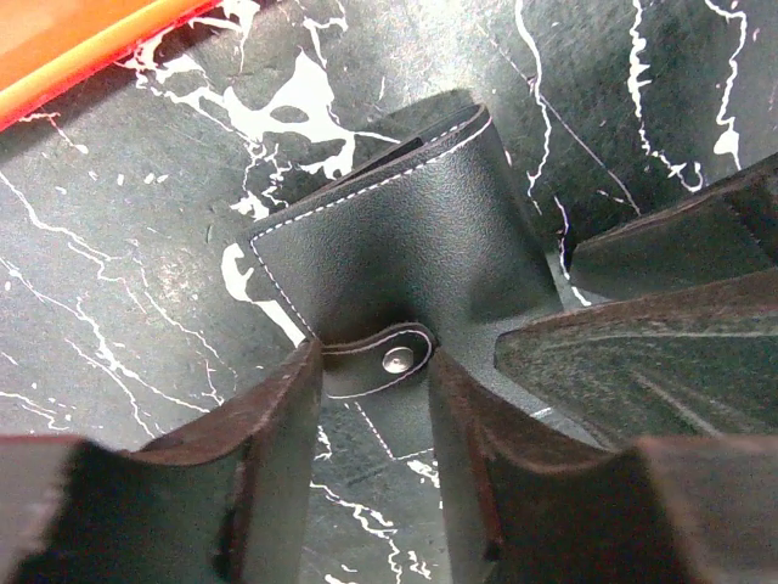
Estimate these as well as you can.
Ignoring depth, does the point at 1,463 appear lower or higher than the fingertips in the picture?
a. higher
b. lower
b.
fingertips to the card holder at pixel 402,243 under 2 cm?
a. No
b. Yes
a.
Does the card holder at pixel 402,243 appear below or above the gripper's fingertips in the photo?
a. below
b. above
b.
